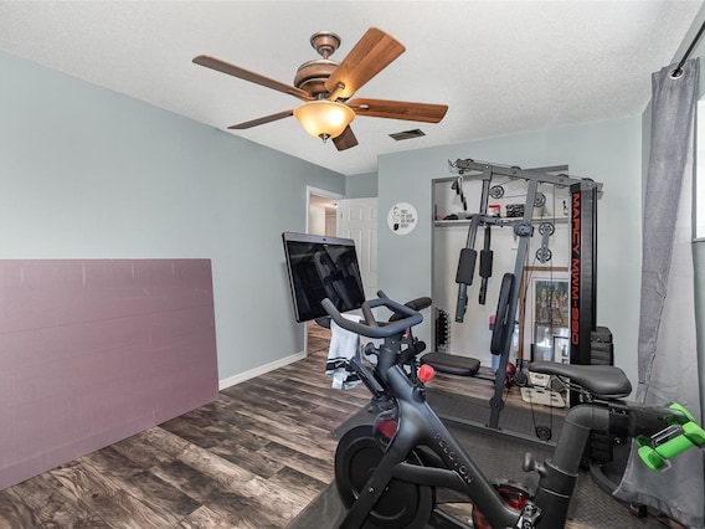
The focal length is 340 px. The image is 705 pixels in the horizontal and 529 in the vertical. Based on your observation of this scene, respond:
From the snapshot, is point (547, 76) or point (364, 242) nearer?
point (547, 76)

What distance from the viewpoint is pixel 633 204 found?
9.74ft

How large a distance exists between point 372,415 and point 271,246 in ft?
7.01

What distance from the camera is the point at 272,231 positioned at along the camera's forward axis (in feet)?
13.0

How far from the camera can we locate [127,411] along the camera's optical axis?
8.21ft

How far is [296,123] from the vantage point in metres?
3.15

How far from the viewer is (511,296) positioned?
249cm

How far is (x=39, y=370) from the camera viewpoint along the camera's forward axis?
211 centimetres

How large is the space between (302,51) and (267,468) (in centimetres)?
254

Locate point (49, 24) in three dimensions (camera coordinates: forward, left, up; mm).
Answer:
(1812, 1618, 1280)

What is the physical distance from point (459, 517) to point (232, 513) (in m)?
1.16

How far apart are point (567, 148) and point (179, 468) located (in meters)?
4.05

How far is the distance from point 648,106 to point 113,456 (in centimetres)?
467

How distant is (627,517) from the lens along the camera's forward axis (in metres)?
1.74

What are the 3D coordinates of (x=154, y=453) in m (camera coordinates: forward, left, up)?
(2.28, 1.32, -1.26)

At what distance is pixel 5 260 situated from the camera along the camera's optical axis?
204 centimetres

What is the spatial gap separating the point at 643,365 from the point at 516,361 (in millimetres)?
2006

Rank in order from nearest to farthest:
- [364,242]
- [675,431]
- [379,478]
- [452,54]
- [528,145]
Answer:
[675,431] < [379,478] < [452,54] < [528,145] < [364,242]

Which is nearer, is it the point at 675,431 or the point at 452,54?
the point at 675,431

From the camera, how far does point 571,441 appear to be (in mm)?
1136

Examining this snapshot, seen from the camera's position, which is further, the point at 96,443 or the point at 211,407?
the point at 211,407

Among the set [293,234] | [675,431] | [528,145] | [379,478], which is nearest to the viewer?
[675,431]

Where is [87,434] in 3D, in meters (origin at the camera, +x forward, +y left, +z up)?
(2.29, 1.78, -1.14)
